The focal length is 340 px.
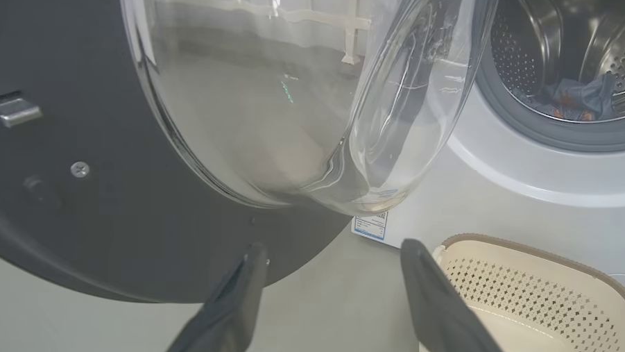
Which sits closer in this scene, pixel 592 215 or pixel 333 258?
pixel 592 215

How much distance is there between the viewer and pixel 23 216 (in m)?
0.145

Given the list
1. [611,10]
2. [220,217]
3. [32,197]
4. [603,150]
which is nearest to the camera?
[32,197]

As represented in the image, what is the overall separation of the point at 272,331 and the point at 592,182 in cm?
52.2

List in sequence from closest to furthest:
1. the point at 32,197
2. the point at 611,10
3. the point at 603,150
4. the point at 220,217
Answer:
the point at 32,197
the point at 220,217
the point at 603,150
the point at 611,10

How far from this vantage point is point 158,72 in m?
0.162

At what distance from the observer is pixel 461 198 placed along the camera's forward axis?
534 millimetres

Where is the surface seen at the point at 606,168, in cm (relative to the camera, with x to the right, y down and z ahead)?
(39.6, -1.1, 42.2)

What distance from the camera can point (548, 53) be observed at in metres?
0.622

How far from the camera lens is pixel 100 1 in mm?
135

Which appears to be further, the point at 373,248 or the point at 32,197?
the point at 373,248

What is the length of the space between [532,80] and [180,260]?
0.674 metres

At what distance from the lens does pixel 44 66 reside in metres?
0.128

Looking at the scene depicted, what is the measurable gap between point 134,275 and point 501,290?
54.9 cm

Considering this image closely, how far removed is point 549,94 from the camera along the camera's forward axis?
562mm

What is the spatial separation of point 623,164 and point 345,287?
0.454m

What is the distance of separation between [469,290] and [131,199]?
1.815 feet

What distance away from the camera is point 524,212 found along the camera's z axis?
1.611 ft

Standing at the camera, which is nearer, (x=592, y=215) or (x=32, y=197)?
(x=32, y=197)

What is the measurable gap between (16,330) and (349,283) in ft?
1.769

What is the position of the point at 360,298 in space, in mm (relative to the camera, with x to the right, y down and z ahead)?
(82, 214, 579)

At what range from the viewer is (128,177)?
170 mm

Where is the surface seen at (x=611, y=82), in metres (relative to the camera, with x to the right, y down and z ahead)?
(0.457, -0.144, 0.480)
